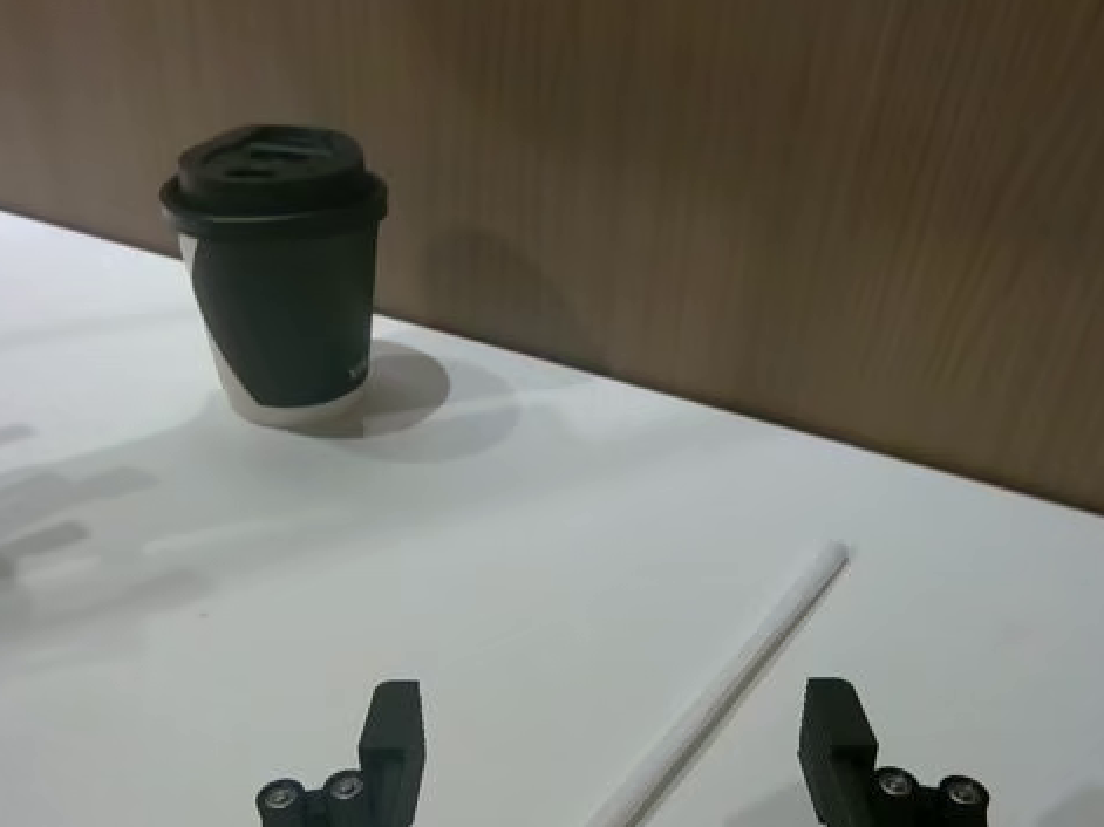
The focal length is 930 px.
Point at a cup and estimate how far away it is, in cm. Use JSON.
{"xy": [277, 209], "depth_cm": 33.8}
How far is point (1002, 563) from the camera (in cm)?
36.0
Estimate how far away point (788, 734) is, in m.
0.287
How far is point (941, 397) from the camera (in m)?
0.393
